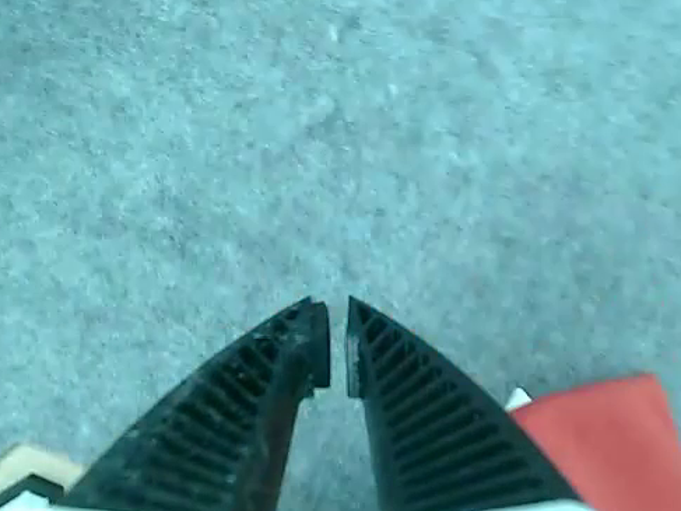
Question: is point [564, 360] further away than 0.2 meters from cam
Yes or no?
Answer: yes

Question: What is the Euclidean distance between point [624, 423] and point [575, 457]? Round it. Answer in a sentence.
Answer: In the real scene, point [624, 423] and point [575, 457] are separated by 0.03 meters, point to point.

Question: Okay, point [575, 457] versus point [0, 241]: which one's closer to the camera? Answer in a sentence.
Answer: Between point [575, 457] and point [0, 241], the lens is nearest to point [0, 241].

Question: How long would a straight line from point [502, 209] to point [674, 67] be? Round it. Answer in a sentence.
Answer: Between point [502, 209] and point [674, 67], the distance is 0.12 meters.

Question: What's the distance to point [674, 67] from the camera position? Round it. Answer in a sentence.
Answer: Looking through the camera, point [674, 67] is about 0.31 meters away.

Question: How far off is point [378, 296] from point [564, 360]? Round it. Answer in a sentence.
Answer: A string stretched from point [564, 360] to point [378, 296] would measure 0.10 meters.

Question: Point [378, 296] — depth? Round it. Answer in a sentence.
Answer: The estimated depth of point [378, 296] from the camera is 0.27 meters.

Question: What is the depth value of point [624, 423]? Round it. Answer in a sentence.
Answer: Seen from the camera, point [624, 423] lies at a depth of 0.29 meters.

